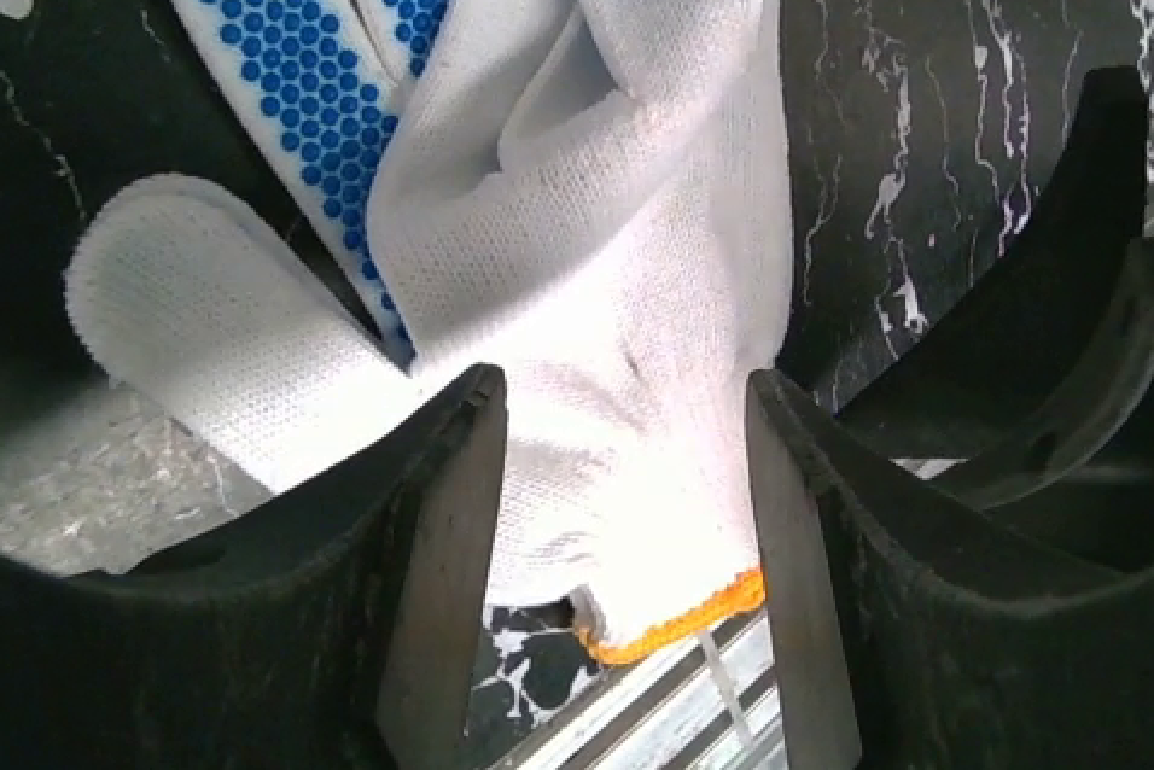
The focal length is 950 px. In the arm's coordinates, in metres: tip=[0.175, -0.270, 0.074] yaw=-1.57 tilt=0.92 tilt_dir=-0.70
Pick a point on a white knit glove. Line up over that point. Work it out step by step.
White knit glove: pixel (580, 208)
Where the gripper would land: (497, 337)
Offset right in the picture: about 0.015 m
Offset up in the picture: about 0.023 m
Picture right, in the arm's axes = (cos(yaw), sin(yaw)) = (cos(-1.57), sin(-1.57)) = (0.001, -1.000)
Picture up, in the arm's axes = (-sin(yaw), cos(yaw)) = (1.000, 0.001)
Move = offset right * picture right + offset up * picture up = 0.015 * (0.001, -1.000) + 0.023 * (1.000, 0.001) = (0.023, -0.015) m
Target = tip + move = (0.175, -0.270) + (0.023, -0.015) = (0.198, -0.285) m
Distance to move = sqrt(0.023^2 + (-0.015)^2) = 0.027 m
Lined up before moving (within 0.02 m)? 0.027 >= 0.02, so no
